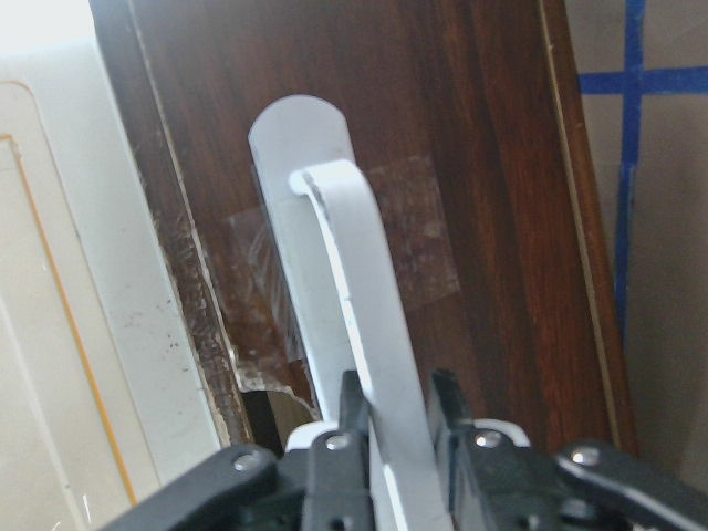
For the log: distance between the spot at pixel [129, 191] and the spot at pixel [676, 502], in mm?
194 mm
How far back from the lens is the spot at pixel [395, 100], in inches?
8.8 in
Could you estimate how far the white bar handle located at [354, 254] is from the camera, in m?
0.126 m
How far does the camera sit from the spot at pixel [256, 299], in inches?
7.1 in
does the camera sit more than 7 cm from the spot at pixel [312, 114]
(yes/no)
Yes
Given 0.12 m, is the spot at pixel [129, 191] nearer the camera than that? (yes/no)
No
